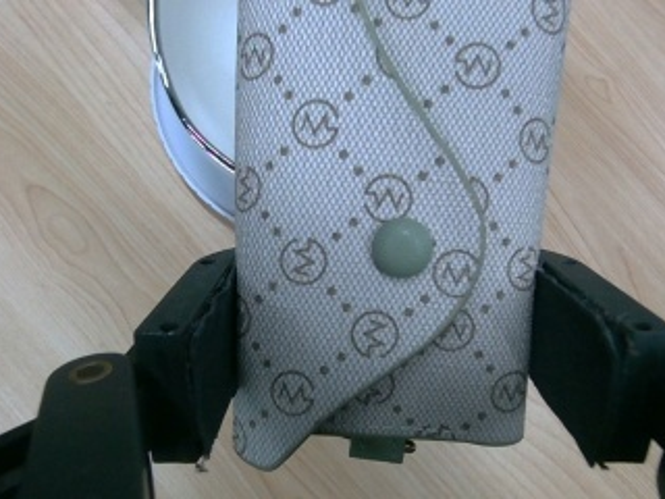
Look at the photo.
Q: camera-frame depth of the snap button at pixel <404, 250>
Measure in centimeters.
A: 7.7 cm
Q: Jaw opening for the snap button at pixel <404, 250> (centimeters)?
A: 1.1 cm
